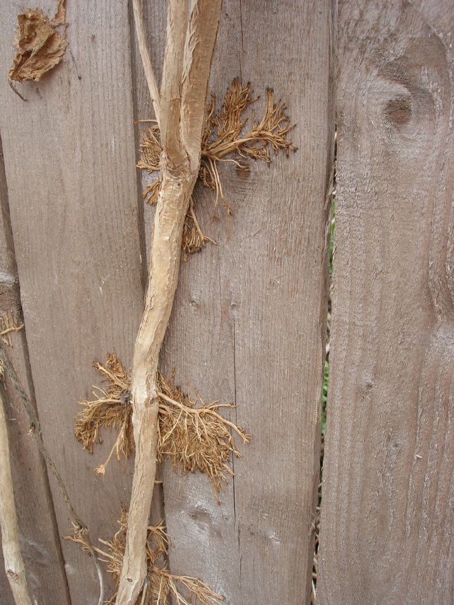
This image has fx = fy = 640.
Q: Please check if the brown dried leaf at x=37, y=44's width goes beyond 0.8 inches.
A: Yes B: No
A: A
Q: What's the z-distance of the brown dried leaf at x=37, y=44 from the camera?
A: 73.3 inches B: 18.2 inches C: 46.1 inches D: 29.0 inches
A: B
